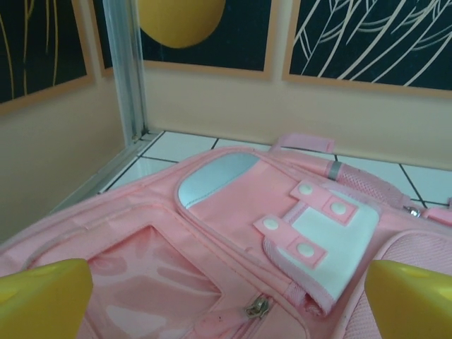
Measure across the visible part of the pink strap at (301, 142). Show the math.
Real span ~ 9.9 cm
Endpoints: (277, 141), (334, 144)
Apparent span = sqrt((334 - 277)**2 + (144 - 141)**2) = 57 px
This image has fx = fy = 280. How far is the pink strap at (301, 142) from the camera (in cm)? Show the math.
Depth = focal length * real span / apparent span = 280 * 9.9 / 57 = 48.6 cm
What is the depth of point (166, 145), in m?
0.46
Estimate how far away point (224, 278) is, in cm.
19.0
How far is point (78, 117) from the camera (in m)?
0.40
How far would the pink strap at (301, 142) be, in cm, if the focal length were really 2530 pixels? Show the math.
Depth = focal length * real span / apparent span = 2530 * 9.9 / 57 = 439.4 cm
